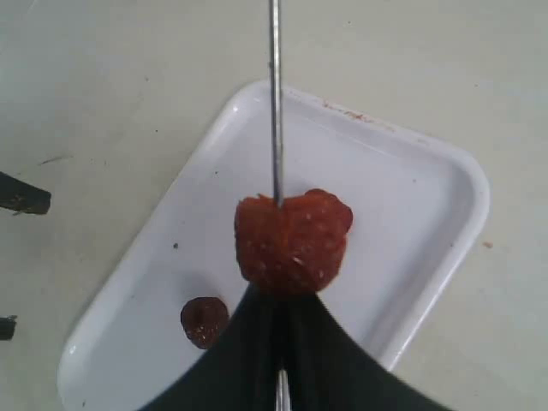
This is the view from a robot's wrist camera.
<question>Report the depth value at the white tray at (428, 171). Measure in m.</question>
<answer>0.216 m.</answer>
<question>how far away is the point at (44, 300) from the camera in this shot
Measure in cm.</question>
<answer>36.0 cm.</answer>
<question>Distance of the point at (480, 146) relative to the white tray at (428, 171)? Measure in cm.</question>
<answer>2.6 cm.</answer>
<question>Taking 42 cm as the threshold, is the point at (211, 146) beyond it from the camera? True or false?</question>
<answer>False.</answer>
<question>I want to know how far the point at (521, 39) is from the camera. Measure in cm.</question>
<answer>21.7 cm.</answer>
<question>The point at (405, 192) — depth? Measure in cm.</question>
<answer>21.8 cm.</answer>
